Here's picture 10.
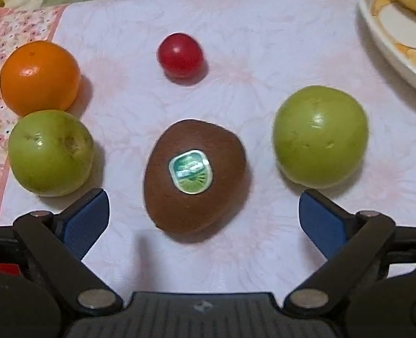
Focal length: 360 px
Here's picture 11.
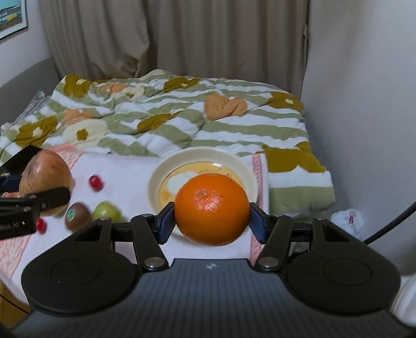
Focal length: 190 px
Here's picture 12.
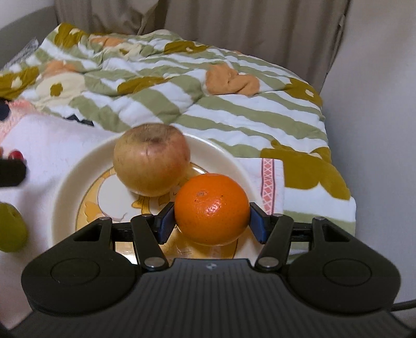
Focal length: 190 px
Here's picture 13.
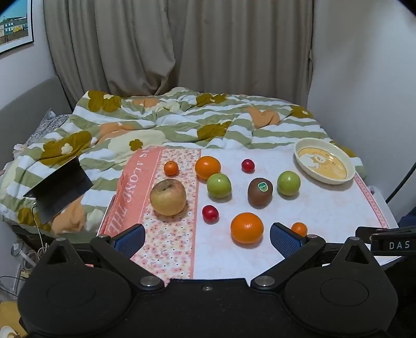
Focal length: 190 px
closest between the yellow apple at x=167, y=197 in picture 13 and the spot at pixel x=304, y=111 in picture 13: yellow apple at x=167, y=197 in picture 13
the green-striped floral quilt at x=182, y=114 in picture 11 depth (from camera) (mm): 831
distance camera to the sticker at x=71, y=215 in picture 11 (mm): 274
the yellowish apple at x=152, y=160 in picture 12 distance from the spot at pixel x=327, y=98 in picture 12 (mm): 1088
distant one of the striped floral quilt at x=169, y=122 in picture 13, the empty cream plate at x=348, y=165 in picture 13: striped floral quilt
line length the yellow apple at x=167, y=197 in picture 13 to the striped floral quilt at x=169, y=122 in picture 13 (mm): 791
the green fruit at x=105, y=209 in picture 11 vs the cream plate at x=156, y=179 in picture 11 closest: green fruit
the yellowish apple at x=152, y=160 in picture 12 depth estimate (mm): 152
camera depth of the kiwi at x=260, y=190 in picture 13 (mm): 381
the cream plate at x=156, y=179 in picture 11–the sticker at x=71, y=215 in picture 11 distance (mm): 183
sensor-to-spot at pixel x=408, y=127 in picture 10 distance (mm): 219
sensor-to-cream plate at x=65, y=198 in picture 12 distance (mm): 149
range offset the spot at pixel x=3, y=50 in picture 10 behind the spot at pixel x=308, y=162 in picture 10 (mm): 101
